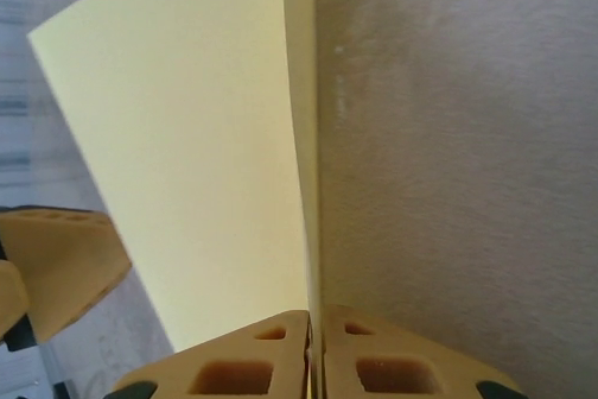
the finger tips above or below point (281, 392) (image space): above
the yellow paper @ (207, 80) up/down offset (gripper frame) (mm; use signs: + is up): 32
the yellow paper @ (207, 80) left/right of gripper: left
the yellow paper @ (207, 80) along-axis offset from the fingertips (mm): 64
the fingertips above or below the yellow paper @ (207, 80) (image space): below
